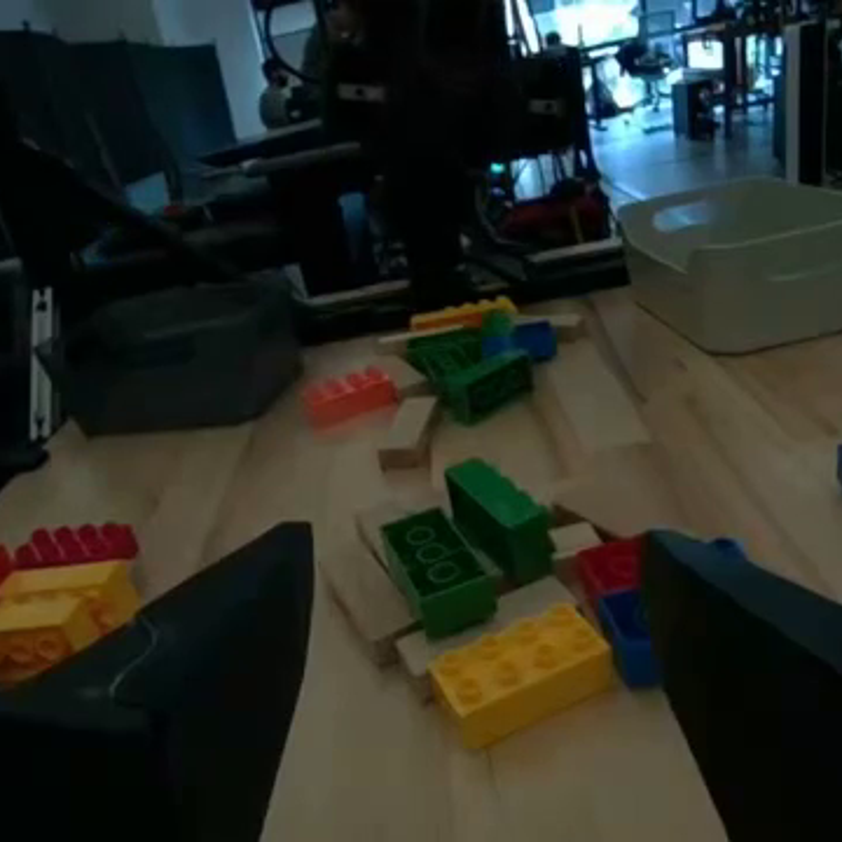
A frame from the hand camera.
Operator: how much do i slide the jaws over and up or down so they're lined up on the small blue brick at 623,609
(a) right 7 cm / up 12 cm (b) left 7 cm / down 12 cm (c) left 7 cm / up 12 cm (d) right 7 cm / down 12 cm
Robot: d
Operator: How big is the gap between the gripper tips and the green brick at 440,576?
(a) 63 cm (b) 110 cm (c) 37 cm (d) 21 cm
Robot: d
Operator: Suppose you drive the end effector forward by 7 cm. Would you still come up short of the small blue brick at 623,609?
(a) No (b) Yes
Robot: b
